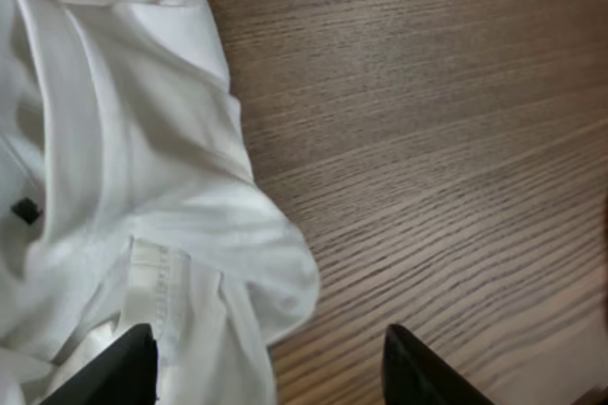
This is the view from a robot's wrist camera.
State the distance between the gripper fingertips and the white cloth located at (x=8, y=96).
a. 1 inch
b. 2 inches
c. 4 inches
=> c
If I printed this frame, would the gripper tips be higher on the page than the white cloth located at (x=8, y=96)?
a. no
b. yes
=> a
